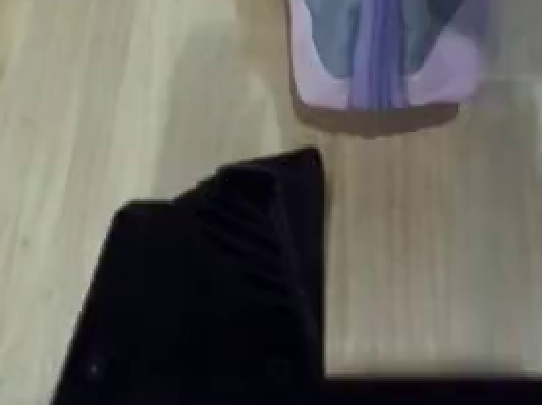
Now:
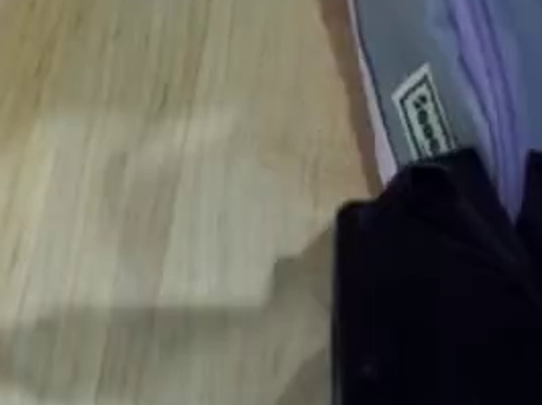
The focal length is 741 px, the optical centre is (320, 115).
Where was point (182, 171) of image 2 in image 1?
[138, 2]
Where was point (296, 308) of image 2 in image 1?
[234, 103]
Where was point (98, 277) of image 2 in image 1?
[70, 92]
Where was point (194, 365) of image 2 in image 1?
[149, 148]
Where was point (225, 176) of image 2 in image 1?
[174, 4]
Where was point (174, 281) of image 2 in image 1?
[131, 86]
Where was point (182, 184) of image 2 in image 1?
[138, 12]
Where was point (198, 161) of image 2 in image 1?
out of view
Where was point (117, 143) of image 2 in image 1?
out of view
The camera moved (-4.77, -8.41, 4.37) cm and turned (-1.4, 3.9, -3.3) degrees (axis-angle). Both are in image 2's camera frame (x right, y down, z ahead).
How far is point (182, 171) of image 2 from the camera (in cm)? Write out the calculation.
Match in image 1: (138, 2)
Lens distortion: small
Without the rotation = (138, 2) rotated by (1.4, -3.9, 3.3) degrees = (90, -31)
Shift in y = -31 − 171 = -202 px
Pixels from centre = -31 − 115 = -146 px
Depth = (focal length × move down − pixels from centre × move ahead) ÷ shift = (741 × (-8.41) − (-146) × 4.37) ÷ (-202) = (-6231.81 − (-638.02)) ÷ (-202) = -5593.79 ÷ (-202) = 27.7 cm
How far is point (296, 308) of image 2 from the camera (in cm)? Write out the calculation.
Match in image 1: (234, 103)
Lens distortion: small
Without the rotation = (234, 103) rotated by (1.4, -3.9, 3.3) degrees = (184, 78)
Shift in y = 78 − 308 = -230 px
Pixels from centre = 78 − 115 = -37 px
Depth = (focal length × move down − pixels from centre × move ahead) ÷ shift = (741 × (-8.41) − (-37) × 4.37) ÷ (-230) = (-6231.81 − (-161.69)) ÷ (-230) = -6070.12 ÷ (-230) = 26.4 cm
